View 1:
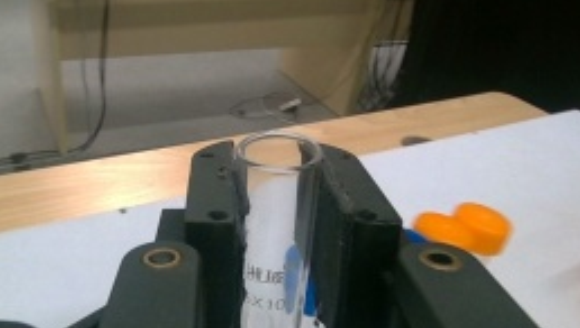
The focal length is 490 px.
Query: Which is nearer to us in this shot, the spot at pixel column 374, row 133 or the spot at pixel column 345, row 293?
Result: Going with the spot at pixel column 345, row 293.
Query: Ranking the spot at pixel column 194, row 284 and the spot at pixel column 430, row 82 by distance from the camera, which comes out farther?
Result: The spot at pixel column 430, row 82 is deeper.
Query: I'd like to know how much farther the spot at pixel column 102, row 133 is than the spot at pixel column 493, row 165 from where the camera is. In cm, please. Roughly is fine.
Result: 120 centimetres more distance.
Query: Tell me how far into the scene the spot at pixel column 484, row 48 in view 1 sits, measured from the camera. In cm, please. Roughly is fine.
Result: Around 151 centimetres.
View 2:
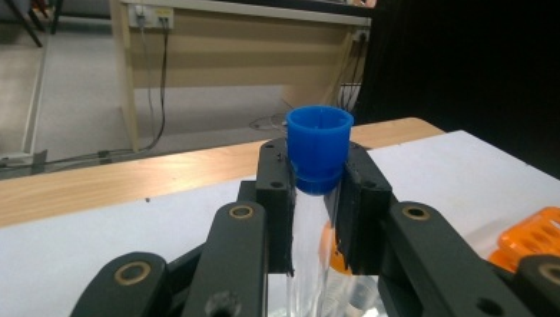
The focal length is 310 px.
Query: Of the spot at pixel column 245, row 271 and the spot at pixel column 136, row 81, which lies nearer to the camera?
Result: The spot at pixel column 245, row 271, by the look of it.
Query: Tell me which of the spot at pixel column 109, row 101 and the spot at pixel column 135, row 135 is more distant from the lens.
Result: The spot at pixel column 109, row 101 lies farther out.
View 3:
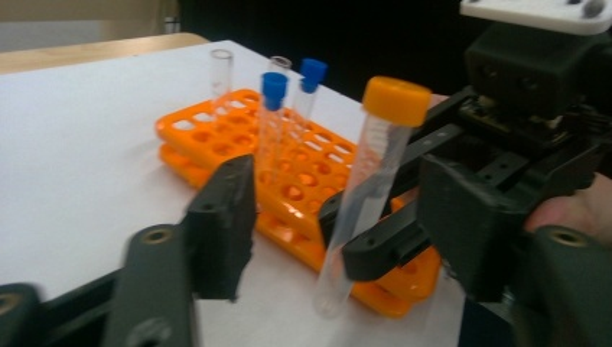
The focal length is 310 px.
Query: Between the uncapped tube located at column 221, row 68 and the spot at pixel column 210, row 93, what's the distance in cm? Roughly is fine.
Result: About 20 centimetres apart.
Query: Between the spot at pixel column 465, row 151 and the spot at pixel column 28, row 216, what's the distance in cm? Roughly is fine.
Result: Best guess: 28 centimetres.
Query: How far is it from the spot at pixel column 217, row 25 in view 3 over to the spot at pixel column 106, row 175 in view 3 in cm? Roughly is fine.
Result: About 129 centimetres apart.
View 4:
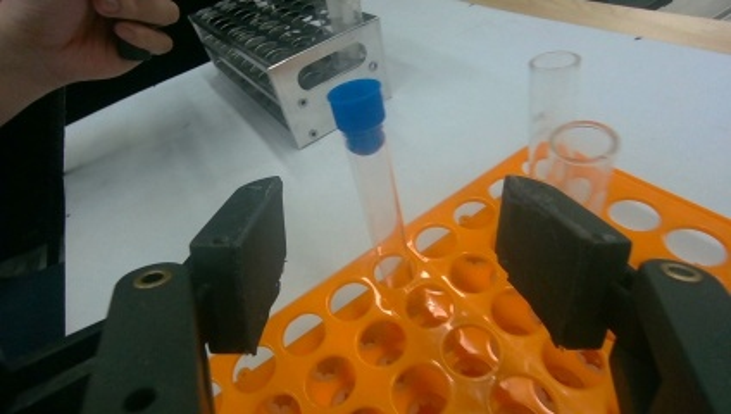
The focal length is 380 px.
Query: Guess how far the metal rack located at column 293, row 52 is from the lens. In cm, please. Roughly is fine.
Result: Maybe 28 centimetres.
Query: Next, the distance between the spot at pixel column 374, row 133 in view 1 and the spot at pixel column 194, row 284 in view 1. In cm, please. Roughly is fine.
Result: Roughly 52 centimetres.
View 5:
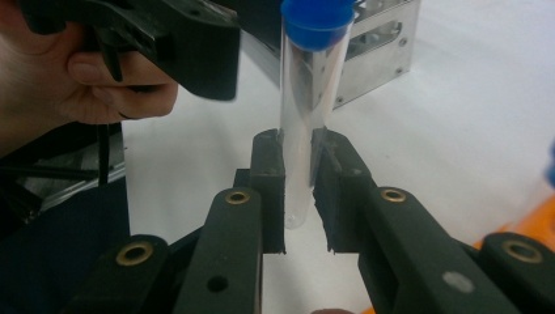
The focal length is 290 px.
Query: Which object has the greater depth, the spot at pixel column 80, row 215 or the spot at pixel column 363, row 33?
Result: The spot at pixel column 80, row 215, it's more distant.
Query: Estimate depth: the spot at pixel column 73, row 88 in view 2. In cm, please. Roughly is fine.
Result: Estimated at 211 centimetres.
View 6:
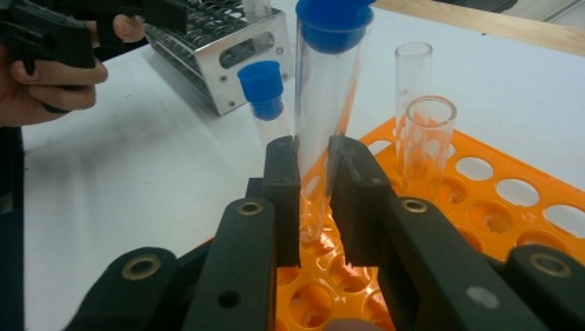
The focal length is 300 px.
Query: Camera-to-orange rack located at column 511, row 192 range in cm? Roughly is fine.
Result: It's about 17 centimetres away.
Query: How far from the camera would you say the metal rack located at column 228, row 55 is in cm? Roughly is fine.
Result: It's 29 centimetres away.
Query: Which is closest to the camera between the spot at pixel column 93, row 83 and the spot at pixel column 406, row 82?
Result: Pretty sure it's the spot at pixel column 406, row 82.
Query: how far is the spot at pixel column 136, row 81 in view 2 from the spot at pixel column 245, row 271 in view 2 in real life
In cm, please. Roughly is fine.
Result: Looks like 155 centimetres.
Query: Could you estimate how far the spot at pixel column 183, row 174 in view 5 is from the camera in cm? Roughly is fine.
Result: About 26 centimetres.
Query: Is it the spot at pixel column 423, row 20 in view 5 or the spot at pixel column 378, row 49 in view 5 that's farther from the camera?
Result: The spot at pixel column 423, row 20 in view 5 is further away.
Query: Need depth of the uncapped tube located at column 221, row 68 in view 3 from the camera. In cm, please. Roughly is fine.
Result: It's about 23 centimetres away.
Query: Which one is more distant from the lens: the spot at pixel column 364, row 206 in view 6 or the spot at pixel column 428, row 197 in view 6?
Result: It's the spot at pixel column 428, row 197 in view 6.
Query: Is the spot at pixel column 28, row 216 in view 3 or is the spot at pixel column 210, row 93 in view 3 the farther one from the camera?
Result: It would be the spot at pixel column 210, row 93 in view 3.
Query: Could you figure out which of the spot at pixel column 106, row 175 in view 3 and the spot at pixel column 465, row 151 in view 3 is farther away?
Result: It would be the spot at pixel column 106, row 175 in view 3.
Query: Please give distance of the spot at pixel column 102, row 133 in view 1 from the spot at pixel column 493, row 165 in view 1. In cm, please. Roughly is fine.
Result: It comes to 149 centimetres.
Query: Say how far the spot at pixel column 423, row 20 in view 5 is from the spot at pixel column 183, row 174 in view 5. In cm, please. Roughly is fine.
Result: That's roughly 33 centimetres.
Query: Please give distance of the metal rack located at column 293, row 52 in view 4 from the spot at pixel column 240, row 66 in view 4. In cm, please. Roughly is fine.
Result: It comes to 9 centimetres.
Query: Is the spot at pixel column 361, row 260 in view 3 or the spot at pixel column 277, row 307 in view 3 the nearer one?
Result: Going with the spot at pixel column 361, row 260 in view 3.
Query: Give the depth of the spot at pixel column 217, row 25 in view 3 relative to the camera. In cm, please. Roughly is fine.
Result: Somewhere near 136 centimetres.
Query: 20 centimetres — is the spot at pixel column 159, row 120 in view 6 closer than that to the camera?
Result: nope
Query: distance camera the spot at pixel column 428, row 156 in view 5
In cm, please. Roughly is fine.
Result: Looks like 22 centimetres.
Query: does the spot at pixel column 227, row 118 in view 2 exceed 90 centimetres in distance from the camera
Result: yep
